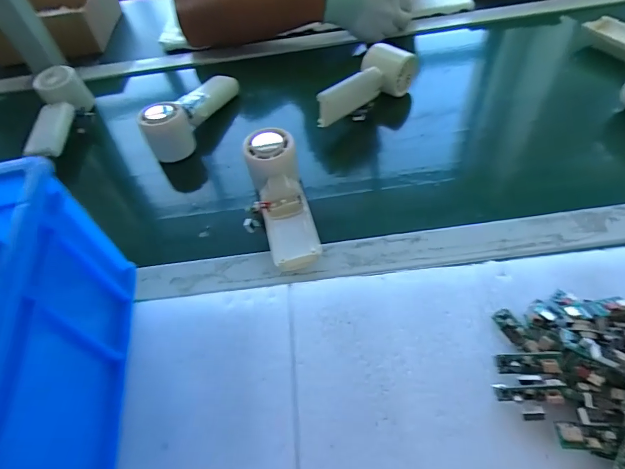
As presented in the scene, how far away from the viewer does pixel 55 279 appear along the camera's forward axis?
8.99 inches

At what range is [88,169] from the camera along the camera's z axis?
1.885ft

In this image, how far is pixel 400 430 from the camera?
0.239 m

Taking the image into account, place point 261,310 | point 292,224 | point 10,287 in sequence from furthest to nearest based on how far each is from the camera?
1. point 292,224
2. point 261,310
3. point 10,287

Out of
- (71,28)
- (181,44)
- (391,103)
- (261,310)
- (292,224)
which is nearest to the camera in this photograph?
(261,310)

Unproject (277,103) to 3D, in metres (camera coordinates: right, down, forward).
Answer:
(-0.093, -0.349, 1.011)

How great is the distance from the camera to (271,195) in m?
0.390

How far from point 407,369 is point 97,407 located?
0.207m

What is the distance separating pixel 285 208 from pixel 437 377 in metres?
0.211

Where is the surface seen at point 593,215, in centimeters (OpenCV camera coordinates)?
(26.9, -1.8, 36.3)

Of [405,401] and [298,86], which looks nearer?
[405,401]

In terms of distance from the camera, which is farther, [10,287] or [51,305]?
[51,305]

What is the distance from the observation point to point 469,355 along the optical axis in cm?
26.2

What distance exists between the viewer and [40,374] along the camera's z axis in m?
0.200

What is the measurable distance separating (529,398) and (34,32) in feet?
2.494

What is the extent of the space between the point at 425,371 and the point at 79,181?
0.535 meters

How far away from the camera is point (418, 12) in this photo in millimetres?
638

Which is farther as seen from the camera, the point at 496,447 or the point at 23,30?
the point at 23,30

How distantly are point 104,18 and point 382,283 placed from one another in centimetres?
74.8

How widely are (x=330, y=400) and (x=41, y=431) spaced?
0.530 ft

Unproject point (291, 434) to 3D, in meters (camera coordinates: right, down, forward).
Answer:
(-0.013, 0.129, 0.244)

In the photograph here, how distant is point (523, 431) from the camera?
231 mm

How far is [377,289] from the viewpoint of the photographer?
0.295 metres
